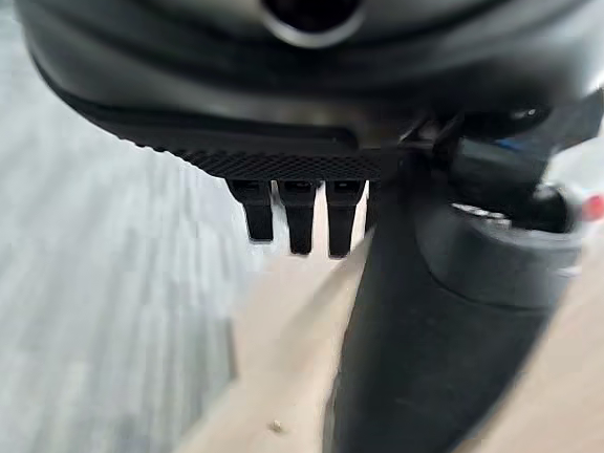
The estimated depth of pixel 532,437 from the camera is 177 millimeters.
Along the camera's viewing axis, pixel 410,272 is 59 millimeters out.
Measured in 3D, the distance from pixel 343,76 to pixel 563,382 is 231 millimeters.
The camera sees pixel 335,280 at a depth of 130 millimeters.
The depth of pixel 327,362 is 139 millimeters.
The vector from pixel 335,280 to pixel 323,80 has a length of 93 millimeters.
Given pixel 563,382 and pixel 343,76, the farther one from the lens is pixel 563,382.
